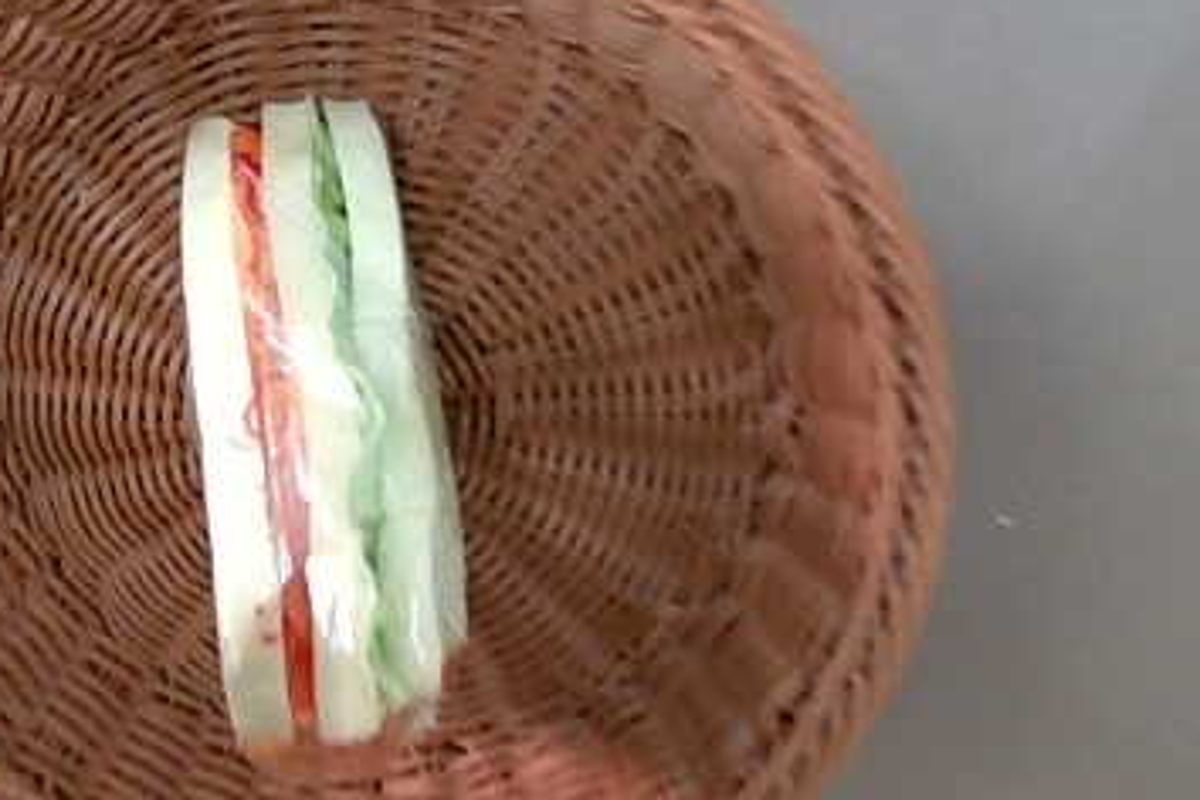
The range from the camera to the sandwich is 283 millimetres.
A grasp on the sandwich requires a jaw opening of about 54 millimetres.
